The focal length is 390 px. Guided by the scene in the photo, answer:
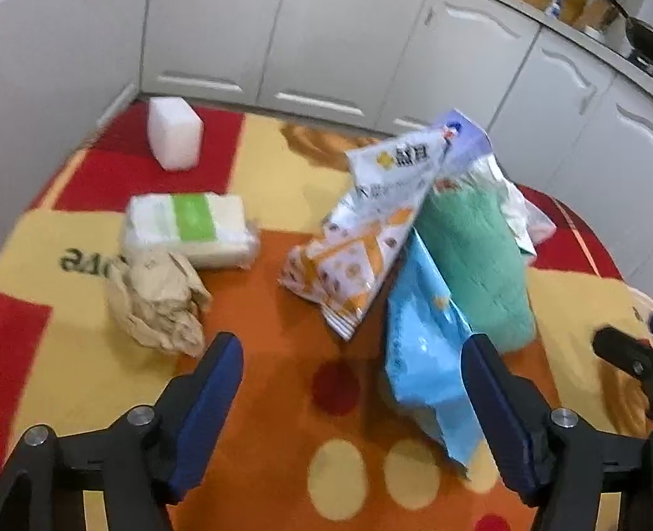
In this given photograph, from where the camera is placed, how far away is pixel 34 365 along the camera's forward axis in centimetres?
15.7

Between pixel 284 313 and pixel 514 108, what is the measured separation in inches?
55.43

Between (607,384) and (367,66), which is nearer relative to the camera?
(607,384)

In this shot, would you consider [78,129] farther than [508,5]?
No

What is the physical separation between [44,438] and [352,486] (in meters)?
0.143

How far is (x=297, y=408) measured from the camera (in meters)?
0.187

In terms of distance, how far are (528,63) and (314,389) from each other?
1465mm

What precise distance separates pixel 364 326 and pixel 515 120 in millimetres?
1351

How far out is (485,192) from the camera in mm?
201

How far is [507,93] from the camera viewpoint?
1294 mm

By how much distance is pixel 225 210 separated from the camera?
0.236m

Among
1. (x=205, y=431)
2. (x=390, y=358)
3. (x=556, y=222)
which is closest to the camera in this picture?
(x=205, y=431)

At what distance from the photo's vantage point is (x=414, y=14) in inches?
42.07

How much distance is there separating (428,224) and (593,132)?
1.047m

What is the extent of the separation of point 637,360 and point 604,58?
1110mm

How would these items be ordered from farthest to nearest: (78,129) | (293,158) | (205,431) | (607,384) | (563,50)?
(563,50) → (78,129) → (293,158) → (607,384) → (205,431)

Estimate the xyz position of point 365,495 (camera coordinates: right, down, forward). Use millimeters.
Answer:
(17, 110, 162)

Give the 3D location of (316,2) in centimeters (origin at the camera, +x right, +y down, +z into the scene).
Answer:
(-4.6, -83.4, 103.4)

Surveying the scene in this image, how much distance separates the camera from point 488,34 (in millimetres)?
1114

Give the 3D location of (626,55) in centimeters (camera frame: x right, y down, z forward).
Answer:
(117.3, -82.1, 101.1)

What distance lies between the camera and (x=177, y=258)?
7.46 inches

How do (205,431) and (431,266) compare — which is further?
(431,266)

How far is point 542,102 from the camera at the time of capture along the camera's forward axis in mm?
1102
